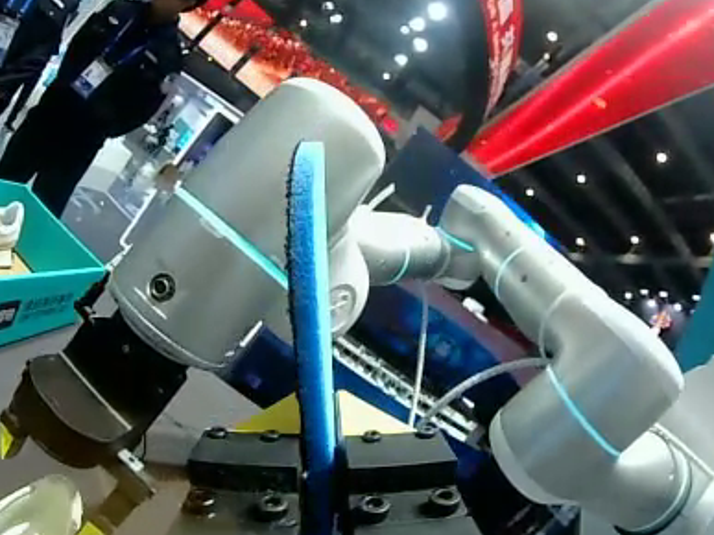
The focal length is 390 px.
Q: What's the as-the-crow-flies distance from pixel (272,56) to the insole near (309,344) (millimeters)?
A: ~6493 millimeters
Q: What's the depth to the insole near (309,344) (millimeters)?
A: ~80 millimeters
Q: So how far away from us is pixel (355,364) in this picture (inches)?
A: ~95.4 inches
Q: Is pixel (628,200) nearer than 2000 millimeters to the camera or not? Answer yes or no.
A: No
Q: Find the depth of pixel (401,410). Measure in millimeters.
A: ~2333 millimeters
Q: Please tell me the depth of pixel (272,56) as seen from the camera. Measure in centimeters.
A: ~546.9 centimeters
